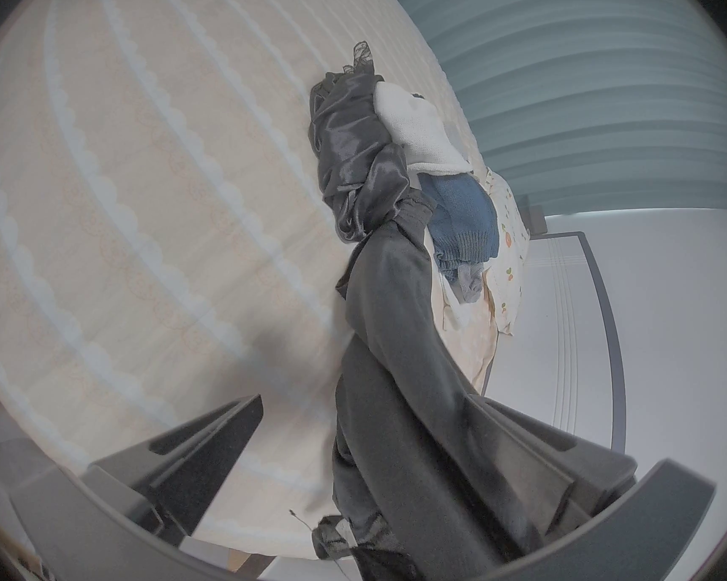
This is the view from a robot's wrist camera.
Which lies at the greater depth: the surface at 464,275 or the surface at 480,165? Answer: The surface at 480,165
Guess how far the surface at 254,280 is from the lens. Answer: 170 millimeters
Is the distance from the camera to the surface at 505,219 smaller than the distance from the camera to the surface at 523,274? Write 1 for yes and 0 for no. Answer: 1
